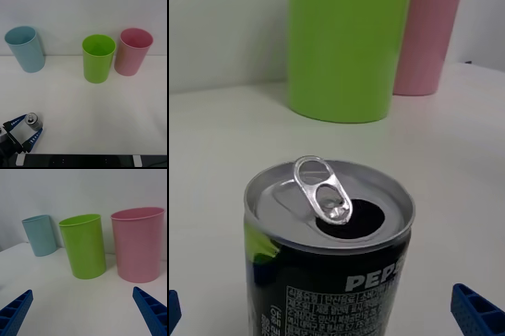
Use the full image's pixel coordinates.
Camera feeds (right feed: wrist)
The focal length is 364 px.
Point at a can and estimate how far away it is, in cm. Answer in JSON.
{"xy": [329, 305], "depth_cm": 10.1}
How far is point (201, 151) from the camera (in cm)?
38.1
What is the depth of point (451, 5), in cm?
56.5
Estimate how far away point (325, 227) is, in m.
0.11
